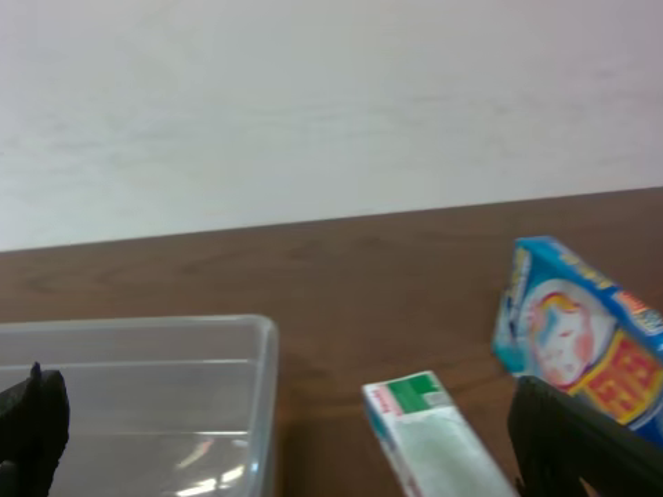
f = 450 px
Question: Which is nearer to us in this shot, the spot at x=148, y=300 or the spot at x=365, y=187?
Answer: the spot at x=148, y=300

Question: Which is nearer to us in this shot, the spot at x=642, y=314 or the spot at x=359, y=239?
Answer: the spot at x=642, y=314

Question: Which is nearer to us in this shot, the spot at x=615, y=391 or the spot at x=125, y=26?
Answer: the spot at x=615, y=391

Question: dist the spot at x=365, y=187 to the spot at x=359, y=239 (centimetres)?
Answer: 7.6 cm

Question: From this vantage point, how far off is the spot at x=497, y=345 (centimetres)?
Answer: 38.1 cm

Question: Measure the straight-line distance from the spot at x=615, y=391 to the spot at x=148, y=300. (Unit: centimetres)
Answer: 41.3 cm

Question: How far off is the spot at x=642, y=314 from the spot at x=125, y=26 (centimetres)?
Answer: 53.2 cm

